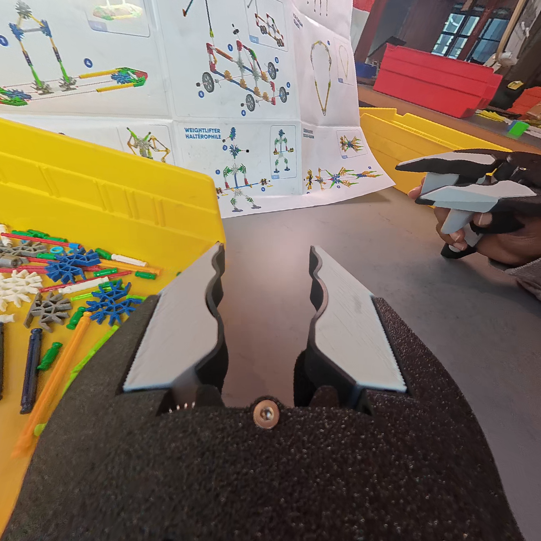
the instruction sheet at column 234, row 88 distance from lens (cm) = 28
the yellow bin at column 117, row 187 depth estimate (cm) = 18
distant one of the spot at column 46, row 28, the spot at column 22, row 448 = spot at column 46, row 28
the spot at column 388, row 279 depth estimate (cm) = 28
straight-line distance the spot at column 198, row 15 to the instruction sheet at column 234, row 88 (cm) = 7
